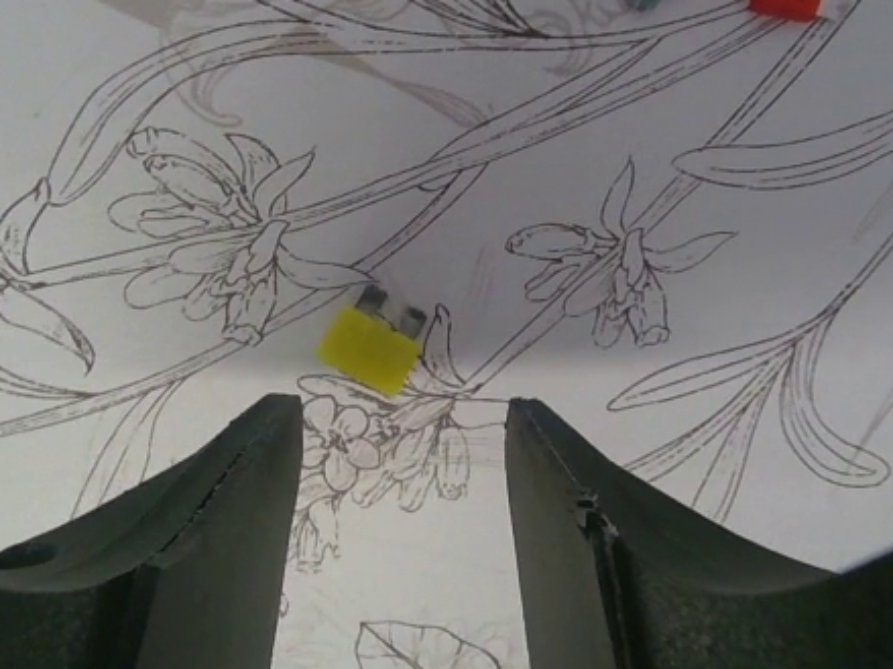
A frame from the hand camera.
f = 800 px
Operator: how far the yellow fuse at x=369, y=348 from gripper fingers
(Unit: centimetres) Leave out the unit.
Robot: 2.0
